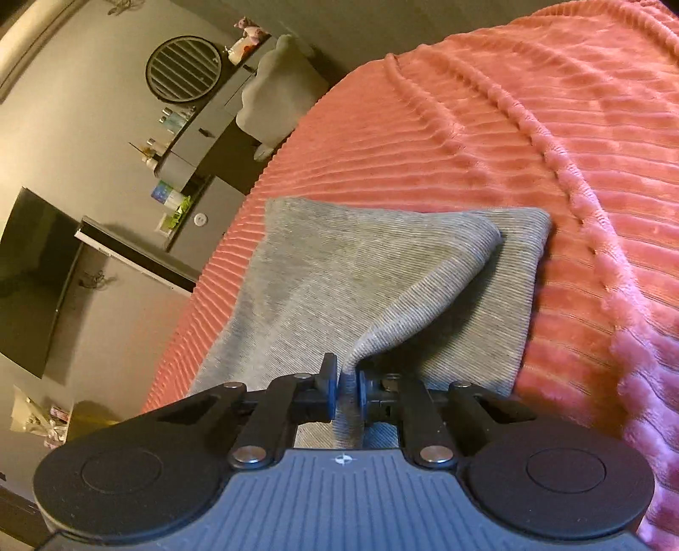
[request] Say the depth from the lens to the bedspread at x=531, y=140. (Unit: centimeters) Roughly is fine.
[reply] 15
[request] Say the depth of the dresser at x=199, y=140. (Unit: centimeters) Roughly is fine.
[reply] 108
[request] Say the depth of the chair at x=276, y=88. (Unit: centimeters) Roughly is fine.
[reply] 97
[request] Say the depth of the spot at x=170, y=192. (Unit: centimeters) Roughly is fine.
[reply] 130
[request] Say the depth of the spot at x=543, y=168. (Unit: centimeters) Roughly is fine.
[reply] 14
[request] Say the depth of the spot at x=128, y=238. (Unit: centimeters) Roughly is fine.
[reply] 132
